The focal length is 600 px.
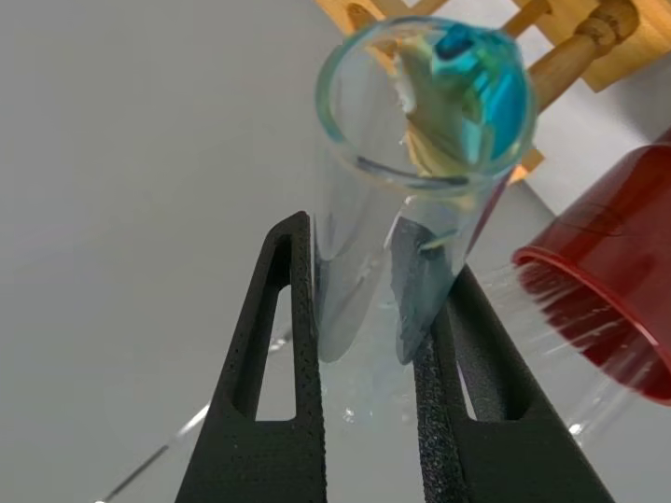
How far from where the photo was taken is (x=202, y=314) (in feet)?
1.348

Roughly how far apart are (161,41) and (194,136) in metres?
0.070

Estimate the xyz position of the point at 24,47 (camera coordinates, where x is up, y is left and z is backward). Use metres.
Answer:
(0.140, 0.214, -0.403)

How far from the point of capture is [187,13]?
415 millimetres

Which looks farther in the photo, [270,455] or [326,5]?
[326,5]

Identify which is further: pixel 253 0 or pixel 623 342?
pixel 253 0

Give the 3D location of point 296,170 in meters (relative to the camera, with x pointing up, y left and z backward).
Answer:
(0.056, 0.028, -0.419)

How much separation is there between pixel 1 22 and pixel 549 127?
36.5 cm

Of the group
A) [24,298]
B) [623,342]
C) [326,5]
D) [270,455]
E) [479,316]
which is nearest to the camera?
[270,455]

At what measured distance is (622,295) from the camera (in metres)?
0.207

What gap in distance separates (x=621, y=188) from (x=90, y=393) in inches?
13.58

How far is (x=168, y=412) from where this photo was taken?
40.7 cm

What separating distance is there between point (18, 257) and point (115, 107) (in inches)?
4.79

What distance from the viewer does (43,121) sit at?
15.84 inches

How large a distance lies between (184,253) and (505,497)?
363mm

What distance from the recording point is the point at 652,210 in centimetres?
22.1

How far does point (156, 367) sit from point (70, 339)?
0.202 feet

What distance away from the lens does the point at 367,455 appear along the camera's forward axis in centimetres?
41.8

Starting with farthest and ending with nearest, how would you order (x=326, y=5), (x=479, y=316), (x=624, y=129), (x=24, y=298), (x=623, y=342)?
(x=24, y=298) → (x=624, y=129) → (x=623, y=342) → (x=326, y=5) → (x=479, y=316)

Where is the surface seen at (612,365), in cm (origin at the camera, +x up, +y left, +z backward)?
(-5.0, -12.1, -26.8)

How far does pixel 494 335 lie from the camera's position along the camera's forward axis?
0.314 feet

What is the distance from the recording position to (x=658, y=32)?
0.216m
